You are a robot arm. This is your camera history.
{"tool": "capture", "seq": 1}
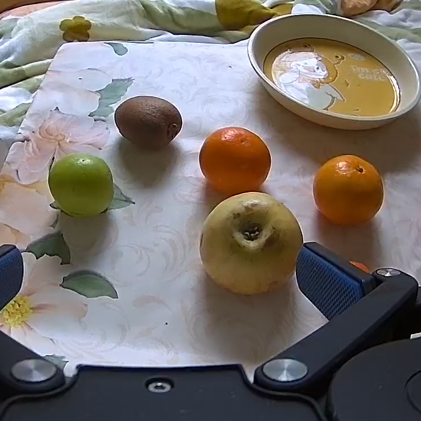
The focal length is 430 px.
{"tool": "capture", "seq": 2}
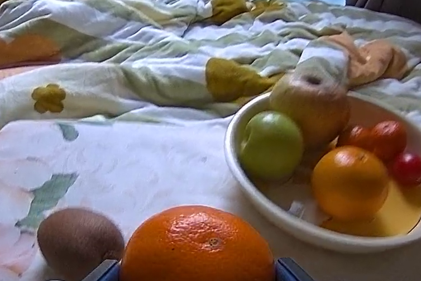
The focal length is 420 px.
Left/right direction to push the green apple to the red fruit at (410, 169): right.
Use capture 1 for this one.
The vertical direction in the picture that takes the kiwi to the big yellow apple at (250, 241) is down.
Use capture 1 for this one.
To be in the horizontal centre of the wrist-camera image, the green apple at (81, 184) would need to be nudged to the right.
